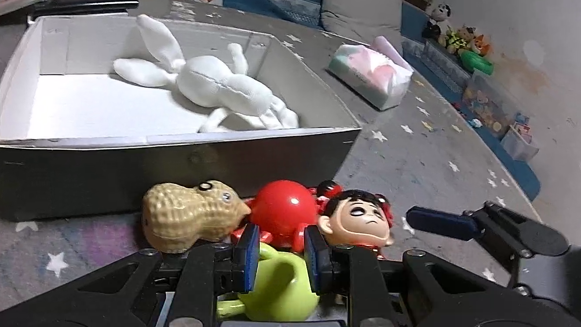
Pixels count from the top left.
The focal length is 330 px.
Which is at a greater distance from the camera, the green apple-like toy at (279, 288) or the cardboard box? cardboard box
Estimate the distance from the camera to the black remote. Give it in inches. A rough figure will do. 15
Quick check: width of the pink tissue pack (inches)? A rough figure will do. 5
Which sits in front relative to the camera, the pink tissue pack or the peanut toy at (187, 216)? peanut toy
